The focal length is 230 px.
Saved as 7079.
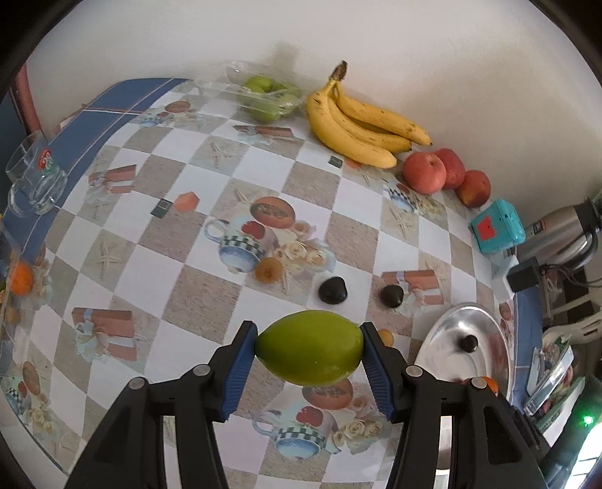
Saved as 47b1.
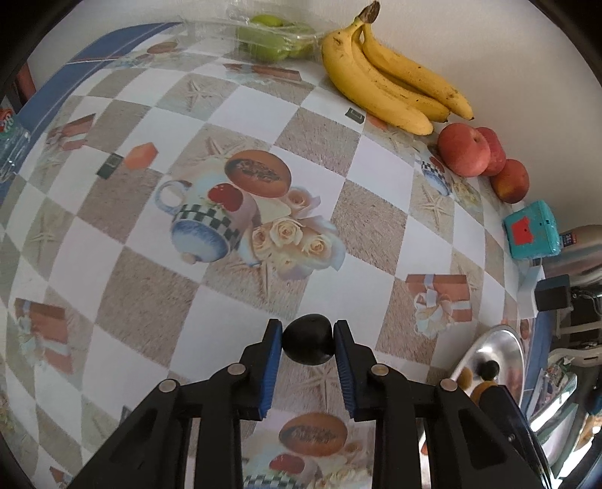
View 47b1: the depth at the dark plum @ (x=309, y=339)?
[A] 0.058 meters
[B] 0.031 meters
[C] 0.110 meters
C
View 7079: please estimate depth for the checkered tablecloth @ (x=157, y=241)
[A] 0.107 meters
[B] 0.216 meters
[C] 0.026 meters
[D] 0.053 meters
B
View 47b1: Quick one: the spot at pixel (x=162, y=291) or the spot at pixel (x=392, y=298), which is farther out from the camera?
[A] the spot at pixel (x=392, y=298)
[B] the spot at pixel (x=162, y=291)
A
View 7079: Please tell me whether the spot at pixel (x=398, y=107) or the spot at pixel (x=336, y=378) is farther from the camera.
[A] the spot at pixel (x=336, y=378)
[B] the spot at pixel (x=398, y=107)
B
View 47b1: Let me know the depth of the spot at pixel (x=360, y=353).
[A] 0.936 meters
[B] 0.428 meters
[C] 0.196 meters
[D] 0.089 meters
D
